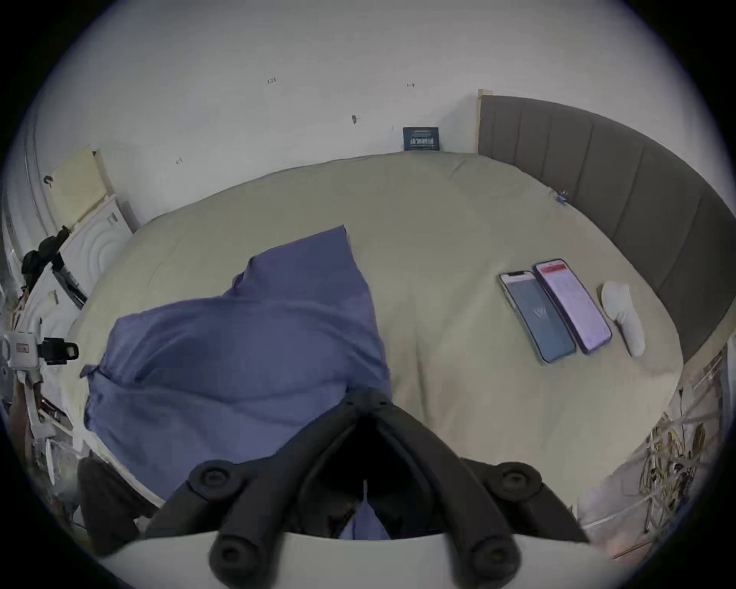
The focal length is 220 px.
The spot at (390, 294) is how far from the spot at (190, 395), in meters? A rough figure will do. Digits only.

0.27

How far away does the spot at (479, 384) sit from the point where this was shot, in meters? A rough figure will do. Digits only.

0.19

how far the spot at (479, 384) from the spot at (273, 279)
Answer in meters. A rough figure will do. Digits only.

0.27

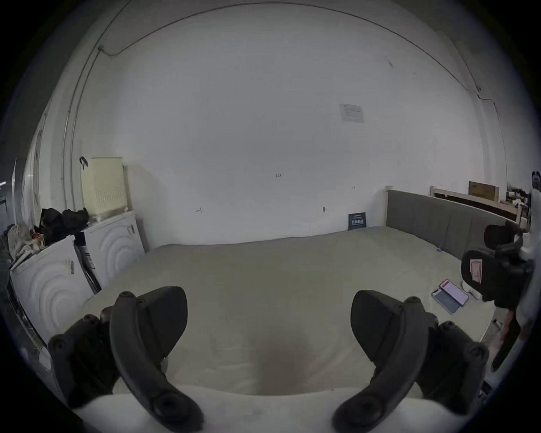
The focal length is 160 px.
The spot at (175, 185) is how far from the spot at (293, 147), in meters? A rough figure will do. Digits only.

0.96

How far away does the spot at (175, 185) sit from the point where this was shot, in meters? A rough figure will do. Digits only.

1.12

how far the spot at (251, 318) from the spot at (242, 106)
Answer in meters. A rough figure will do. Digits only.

1.29

